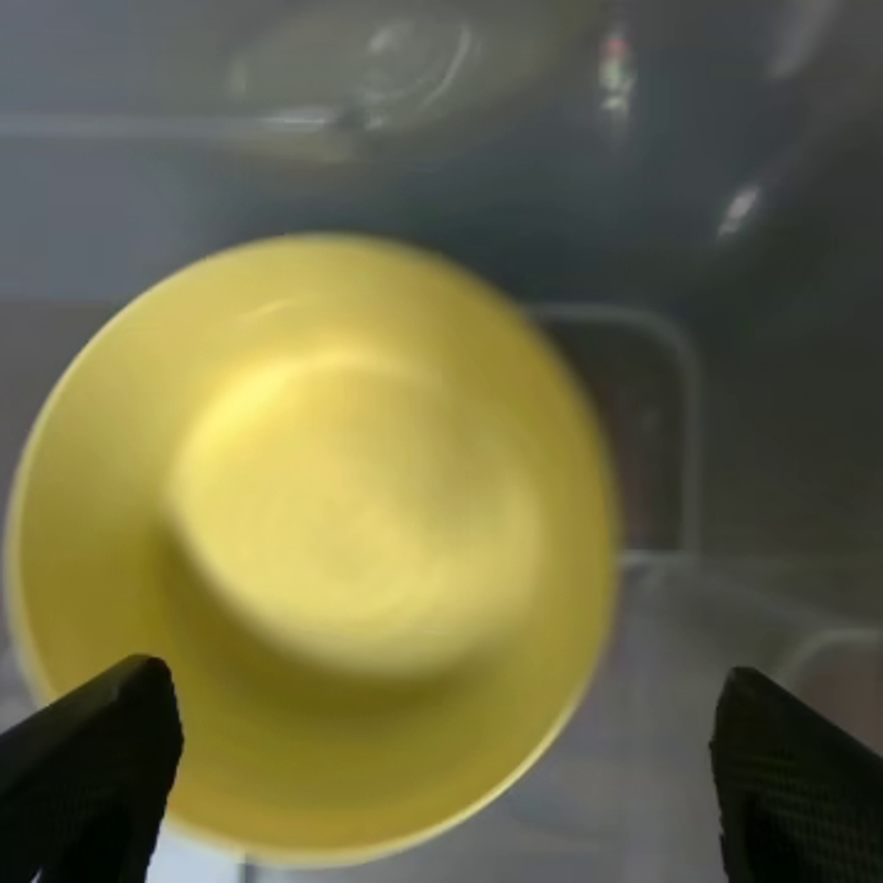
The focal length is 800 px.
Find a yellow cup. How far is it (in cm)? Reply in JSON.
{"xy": [312, 501], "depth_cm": 20.5}
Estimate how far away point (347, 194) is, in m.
0.24
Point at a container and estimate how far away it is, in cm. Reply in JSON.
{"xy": [798, 197], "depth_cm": 22.9}
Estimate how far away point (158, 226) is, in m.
0.24
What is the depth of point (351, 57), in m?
0.24
